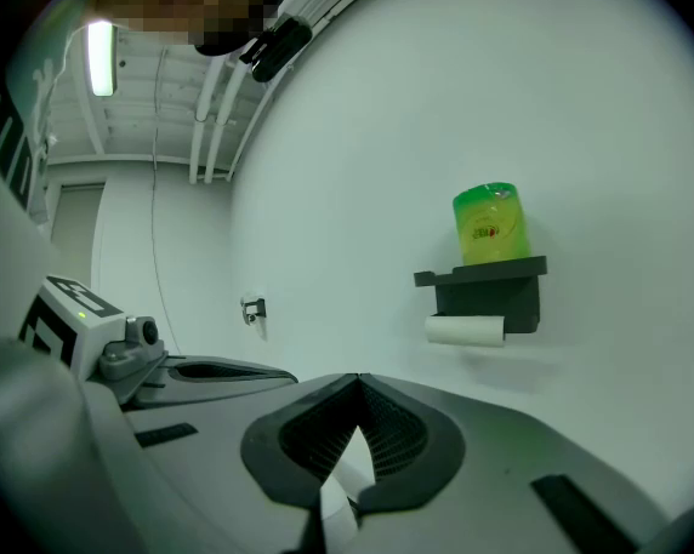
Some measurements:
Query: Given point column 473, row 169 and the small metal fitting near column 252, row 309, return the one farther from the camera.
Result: The small metal fitting near column 252, row 309.
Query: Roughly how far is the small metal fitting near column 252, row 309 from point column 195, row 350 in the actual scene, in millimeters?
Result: 1134mm.
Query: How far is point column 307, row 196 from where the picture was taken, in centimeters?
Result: 60.5cm.
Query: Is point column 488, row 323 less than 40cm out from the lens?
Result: Yes.
